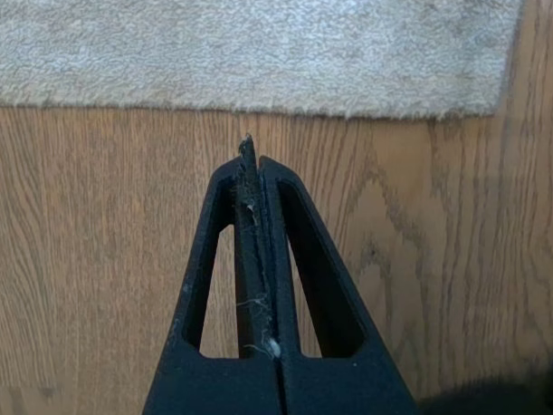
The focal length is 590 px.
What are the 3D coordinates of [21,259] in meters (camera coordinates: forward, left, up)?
(0.490, 0.225, -0.046)

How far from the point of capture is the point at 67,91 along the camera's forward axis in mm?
427

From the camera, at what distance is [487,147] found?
0.487 m

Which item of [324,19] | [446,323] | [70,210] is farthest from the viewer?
[446,323]

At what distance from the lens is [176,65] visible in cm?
42.5

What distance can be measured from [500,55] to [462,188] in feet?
0.361

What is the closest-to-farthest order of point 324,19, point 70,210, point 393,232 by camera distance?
point 324,19 < point 70,210 < point 393,232

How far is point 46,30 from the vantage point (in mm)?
407

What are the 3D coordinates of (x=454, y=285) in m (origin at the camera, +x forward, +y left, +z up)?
(0.539, -0.154, -0.069)

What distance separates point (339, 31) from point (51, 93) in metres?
0.217

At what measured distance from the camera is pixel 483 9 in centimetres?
41.9

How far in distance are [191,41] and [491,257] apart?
1.029 feet

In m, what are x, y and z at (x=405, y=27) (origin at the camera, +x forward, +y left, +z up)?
(0.415, -0.086, 0.123)

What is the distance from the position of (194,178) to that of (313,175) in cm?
9.7

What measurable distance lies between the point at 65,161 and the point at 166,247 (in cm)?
11.1

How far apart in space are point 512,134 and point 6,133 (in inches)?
15.75

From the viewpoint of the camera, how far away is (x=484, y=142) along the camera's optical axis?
0.486 metres

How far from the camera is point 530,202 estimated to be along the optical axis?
1.676 ft

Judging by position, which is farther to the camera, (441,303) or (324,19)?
(441,303)

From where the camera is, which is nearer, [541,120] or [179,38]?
[179,38]

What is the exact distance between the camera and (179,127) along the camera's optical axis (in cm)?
45.6

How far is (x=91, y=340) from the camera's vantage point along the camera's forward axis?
1.742 ft
